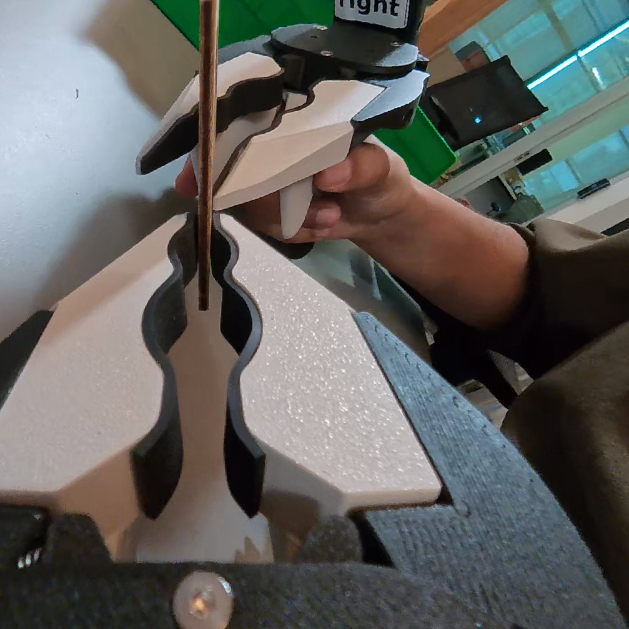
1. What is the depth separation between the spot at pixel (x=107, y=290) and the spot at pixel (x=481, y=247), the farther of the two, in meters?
0.325 metres
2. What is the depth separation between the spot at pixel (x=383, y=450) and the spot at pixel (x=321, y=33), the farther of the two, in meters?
0.172 metres
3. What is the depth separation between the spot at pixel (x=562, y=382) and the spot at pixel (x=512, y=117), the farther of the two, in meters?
1.831 metres
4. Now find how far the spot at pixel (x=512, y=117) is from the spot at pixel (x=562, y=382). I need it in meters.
2.123 metres
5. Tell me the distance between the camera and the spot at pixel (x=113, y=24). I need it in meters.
0.269 metres
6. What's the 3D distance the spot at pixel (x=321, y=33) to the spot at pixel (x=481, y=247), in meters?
0.225 metres
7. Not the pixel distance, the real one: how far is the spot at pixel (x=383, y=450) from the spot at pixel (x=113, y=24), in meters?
0.304 metres
